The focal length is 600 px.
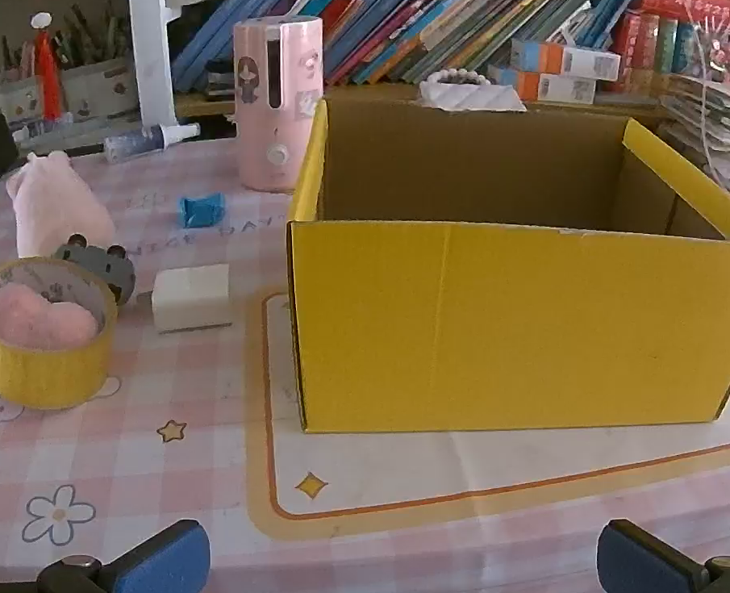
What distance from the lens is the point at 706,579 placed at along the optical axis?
78 millimetres

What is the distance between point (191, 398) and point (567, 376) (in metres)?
0.201

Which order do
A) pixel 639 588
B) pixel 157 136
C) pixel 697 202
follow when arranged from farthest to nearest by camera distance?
pixel 157 136, pixel 697 202, pixel 639 588

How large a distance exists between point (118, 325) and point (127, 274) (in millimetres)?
34

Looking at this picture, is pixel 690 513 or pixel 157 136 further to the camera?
pixel 157 136

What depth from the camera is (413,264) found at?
249 mm

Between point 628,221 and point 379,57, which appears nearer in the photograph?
point 628,221

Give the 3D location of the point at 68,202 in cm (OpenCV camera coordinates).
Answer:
(-21.2, -7.3, 39.5)

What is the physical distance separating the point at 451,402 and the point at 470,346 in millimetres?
33

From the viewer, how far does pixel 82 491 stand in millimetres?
263

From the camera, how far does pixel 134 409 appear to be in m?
0.313

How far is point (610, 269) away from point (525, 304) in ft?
0.139

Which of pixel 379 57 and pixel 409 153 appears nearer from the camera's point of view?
pixel 409 153

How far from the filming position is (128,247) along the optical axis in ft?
1.555

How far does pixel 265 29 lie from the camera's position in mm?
478

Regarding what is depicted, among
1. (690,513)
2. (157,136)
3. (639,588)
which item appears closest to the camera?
(639,588)

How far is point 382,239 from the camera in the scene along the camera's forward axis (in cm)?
24.2

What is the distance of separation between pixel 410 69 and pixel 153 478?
0.668m

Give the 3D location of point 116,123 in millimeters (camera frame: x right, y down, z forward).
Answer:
(-357, -257, 798)

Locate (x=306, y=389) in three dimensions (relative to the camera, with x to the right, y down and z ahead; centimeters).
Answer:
(-2.8, 4.3, 28.2)

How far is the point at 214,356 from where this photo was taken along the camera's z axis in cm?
35.3

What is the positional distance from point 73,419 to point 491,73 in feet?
2.234

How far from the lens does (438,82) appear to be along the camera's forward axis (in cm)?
74.3
